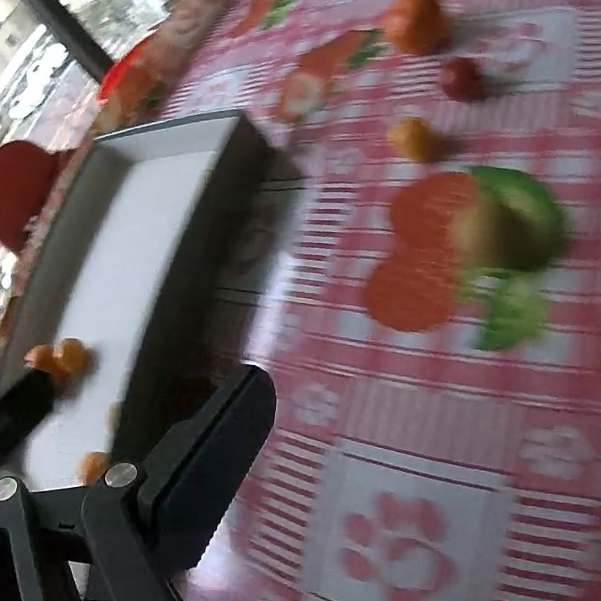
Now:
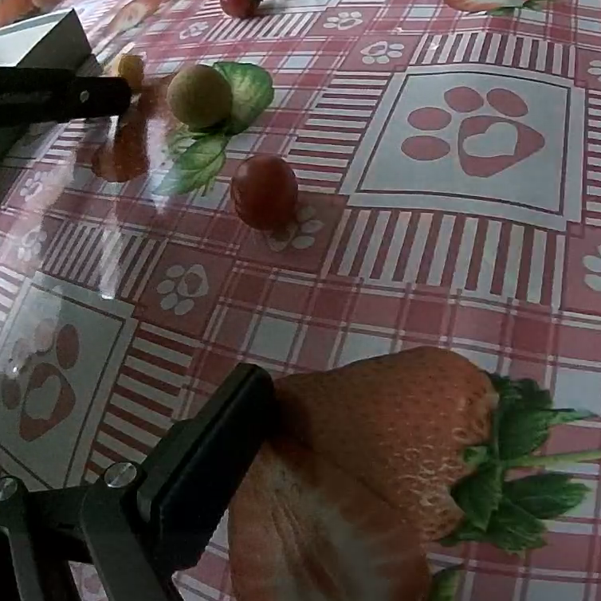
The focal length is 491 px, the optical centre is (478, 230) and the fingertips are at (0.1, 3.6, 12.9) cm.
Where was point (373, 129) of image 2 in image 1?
out of view
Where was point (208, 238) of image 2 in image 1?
[564, 397]
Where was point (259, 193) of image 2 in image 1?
out of view
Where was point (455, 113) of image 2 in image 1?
out of view
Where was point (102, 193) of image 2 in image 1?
[396, 345]
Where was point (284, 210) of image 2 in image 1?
out of view
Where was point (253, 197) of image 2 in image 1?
out of view
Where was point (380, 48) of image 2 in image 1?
out of view
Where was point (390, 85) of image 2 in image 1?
out of view
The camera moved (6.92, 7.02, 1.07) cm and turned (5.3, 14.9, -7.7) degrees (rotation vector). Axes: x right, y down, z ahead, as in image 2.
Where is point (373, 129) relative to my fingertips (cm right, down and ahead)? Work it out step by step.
Match in image 1: out of view, so can't triangulate
Depth ≈ 17.1 cm
Right of the camera ≈ -3.8 cm
Down from the camera ≈ -3.6 cm
From the fingertips = (right, down, depth) - fingertips = (-3.8, -3.6, 17.1) - (0.1, 3.6, 12.9) = (-3.9, -7.2, 4.2) cm
Would closing now pinch that exact spot? no
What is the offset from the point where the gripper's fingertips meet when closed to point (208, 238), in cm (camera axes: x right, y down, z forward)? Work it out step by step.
Match in image 1: (564, 397)
Lens distortion: large, but it mostly cancels out here
Without the rotation = (564, 397) rotated by (-5.3, -14.9, 7.7) degrees = (409, 450)
Parallax in y = 450 - 238 = 212 px
Pixels from centre = 450 - 230 = 220 px
Depth = (focal length · move down - pixels from centre · move ahead) / parallax = (491 · 7.02 - 220 · 1.07) / 212 = (3446.82 - 235.4) / 212 = 3211.42 / 212 = 15.1 cm
Right of the camera ≈ -9.3 cm
Down from the camera ≈ 0.3 cm
From the fingertips = (right, down, depth) - fingertips = (-9.3, 0.3, 15.1) - (0.1, 3.6, 12.9) = (-9.4, -3.3, 2.2) cm
Would closing now pinch that exact spot? no
